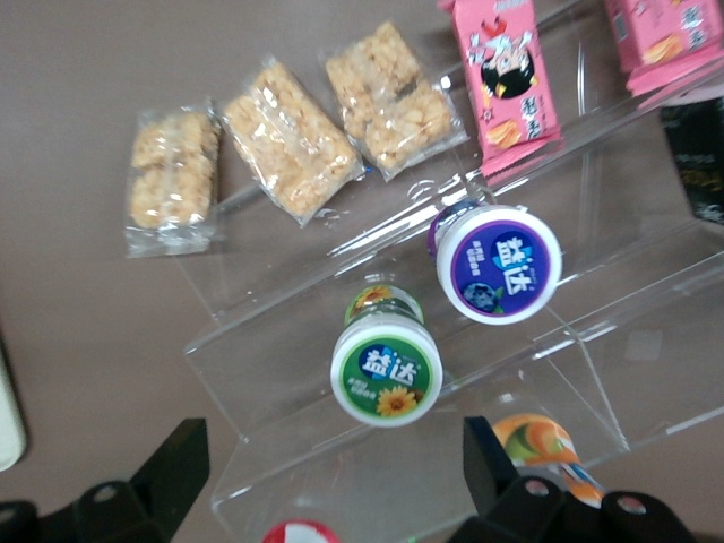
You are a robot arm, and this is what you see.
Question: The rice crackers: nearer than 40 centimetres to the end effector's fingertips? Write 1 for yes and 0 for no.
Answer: 1

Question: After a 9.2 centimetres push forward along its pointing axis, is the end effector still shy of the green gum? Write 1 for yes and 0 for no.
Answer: 0

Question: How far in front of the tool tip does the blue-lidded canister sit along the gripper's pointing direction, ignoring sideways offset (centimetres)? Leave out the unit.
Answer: 4.9

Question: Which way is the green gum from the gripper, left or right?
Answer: right

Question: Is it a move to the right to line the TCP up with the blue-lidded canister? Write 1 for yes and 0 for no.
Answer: 1

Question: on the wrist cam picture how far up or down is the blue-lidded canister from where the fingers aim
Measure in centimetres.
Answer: 5.1 up

